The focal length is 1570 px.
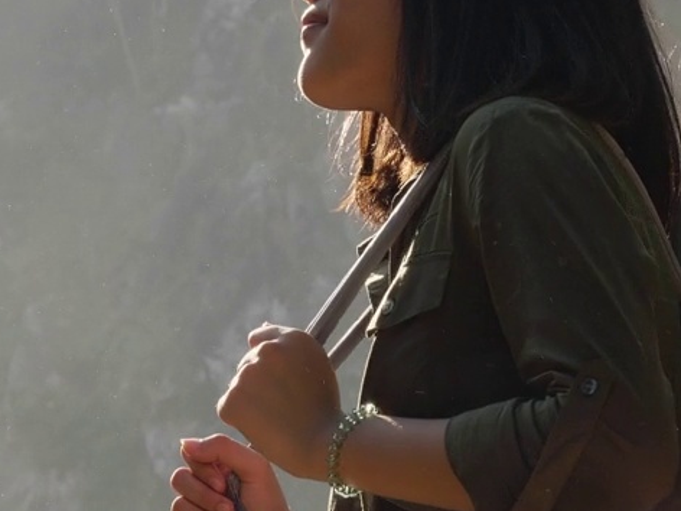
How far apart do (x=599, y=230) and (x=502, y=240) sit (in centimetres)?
7

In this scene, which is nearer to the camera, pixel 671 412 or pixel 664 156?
pixel 671 412

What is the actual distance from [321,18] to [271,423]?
45cm

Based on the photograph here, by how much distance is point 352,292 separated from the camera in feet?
4.85

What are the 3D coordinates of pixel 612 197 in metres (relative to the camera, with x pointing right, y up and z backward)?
(0.21, 0.05, -1.27)

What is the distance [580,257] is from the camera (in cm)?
123

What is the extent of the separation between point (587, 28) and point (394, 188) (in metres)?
0.39

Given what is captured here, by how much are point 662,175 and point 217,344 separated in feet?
62.3

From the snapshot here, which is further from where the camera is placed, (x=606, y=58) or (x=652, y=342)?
(x=606, y=58)

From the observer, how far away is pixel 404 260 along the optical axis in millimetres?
1366

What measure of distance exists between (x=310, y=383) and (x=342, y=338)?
0.19 metres

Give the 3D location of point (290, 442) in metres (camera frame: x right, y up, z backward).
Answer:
(-0.04, -0.16, -1.39)

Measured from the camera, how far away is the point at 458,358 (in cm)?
132

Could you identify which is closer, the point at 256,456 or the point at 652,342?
the point at 652,342

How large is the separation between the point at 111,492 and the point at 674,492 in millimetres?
18570

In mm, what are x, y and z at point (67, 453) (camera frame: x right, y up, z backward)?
(-3406, -2480, -19453)

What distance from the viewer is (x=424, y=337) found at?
1.33 metres

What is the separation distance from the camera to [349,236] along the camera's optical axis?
2149 centimetres

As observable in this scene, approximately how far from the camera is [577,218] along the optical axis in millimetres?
1250

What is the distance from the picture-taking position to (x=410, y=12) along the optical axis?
153cm

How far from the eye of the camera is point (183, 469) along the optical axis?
1.59 meters
